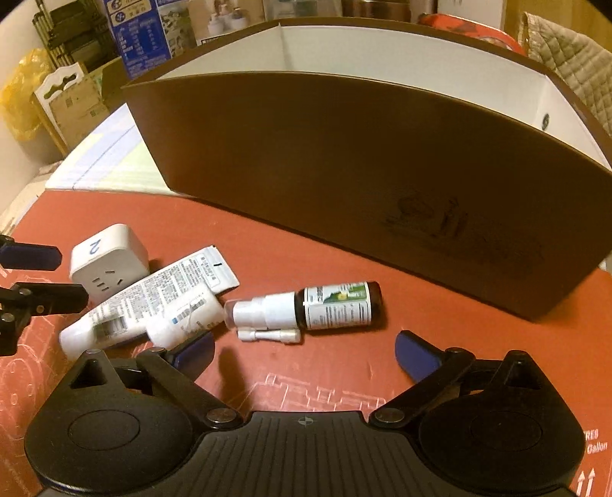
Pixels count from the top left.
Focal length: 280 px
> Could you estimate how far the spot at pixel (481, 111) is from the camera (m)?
0.079
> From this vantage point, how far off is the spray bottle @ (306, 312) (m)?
0.150
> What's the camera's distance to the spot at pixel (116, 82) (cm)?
77.4
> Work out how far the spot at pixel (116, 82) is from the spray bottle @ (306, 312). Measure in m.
1.229
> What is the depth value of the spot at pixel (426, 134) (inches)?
3.9
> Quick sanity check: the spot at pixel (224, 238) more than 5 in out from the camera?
Yes
